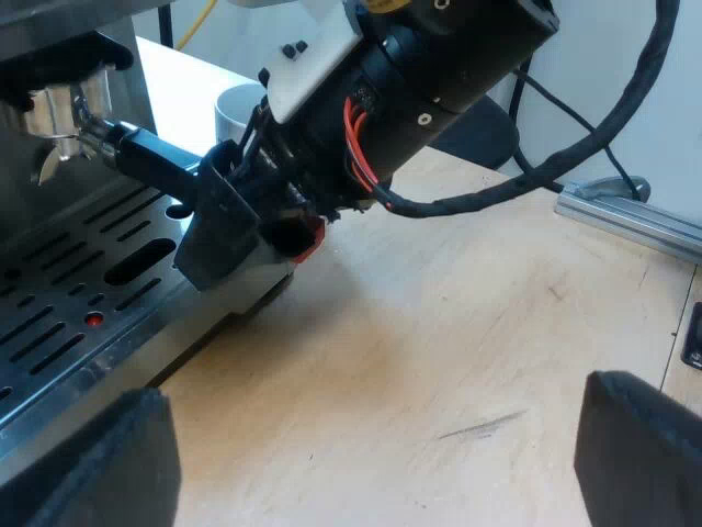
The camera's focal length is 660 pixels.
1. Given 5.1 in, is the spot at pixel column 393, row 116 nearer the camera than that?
No
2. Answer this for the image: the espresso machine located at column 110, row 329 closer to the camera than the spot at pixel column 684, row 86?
Yes
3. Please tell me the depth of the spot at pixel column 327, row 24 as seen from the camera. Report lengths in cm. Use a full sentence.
The distance from the camera to the spot at pixel column 327, row 24 is 26.7 cm.
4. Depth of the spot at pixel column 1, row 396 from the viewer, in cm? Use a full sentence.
From where the picture was taken, the spot at pixel column 1, row 396 is about 35.0 cm away.
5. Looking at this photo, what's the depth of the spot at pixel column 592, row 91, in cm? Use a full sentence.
The distance between the lens and the spot at pixel column 592, row 91 is 136.1 cm.
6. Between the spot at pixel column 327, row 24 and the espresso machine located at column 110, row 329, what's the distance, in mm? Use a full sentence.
The estimated distance from the espresso machine located at column 110, row 329 to the spot at pixel column 327, row 24 is 222 mm.
